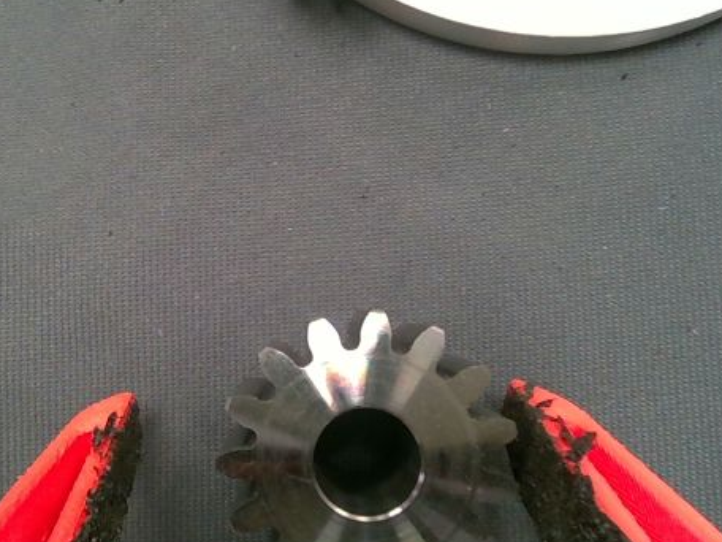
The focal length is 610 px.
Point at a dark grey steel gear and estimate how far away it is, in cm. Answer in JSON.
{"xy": [363, 465], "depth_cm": 9.2}
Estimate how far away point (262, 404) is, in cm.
8.3
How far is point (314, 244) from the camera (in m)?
0.11
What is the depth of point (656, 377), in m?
0.10
